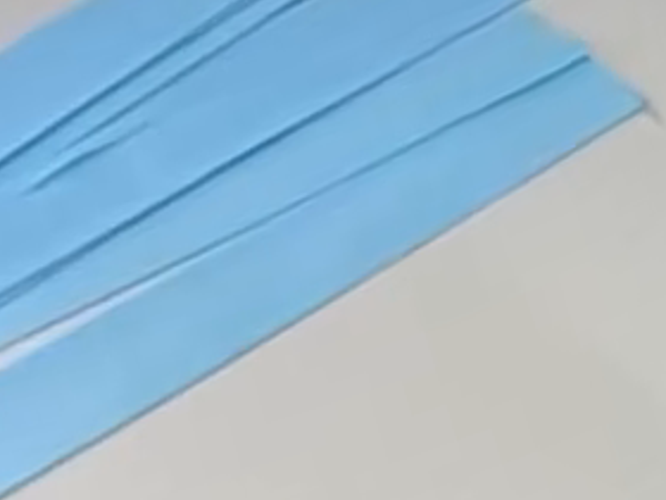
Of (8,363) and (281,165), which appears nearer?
(8,363)

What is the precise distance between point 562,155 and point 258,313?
124 millimetres

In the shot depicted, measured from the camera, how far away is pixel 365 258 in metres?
0.459

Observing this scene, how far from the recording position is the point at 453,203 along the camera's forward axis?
18.73 inches

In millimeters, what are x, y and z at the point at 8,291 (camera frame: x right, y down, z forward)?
(-101, 13, 451)

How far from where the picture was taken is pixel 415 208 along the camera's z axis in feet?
1.557

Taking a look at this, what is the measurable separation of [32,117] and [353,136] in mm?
110

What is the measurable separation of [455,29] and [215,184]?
0.121 m

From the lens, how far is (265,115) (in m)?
0.506

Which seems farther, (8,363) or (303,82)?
(303,82)

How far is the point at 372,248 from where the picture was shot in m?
0.461

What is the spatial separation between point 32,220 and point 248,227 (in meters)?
0.070

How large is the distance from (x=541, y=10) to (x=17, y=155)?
20.9 cm

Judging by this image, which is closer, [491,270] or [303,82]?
[491,270]

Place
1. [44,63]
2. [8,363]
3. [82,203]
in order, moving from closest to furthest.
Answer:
[8,363] < [82,203] < [44,63]

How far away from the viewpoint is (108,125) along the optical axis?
498mm

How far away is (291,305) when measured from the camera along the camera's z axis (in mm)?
441

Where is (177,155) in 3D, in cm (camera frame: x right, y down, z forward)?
(-5.3, -3.1, 49.3)

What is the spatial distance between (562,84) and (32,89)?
187mm

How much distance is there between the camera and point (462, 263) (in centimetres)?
45.8

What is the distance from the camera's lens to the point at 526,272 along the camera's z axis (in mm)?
456

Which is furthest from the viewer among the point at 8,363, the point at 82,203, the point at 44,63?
the point at 44,63

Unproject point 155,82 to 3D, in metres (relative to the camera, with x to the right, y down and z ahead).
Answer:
(-0.062, -0.059, 0.516)
